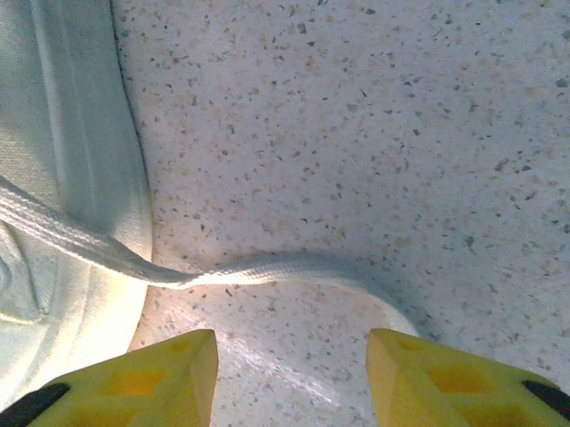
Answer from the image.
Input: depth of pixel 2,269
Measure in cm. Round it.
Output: 12 cm
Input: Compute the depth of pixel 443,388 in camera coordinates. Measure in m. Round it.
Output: 0.07 m
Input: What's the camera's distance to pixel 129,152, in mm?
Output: 159 mm
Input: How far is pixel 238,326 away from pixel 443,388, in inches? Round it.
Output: 4 in
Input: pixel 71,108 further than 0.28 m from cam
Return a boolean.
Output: false
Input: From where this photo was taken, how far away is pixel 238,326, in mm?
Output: 159 mm
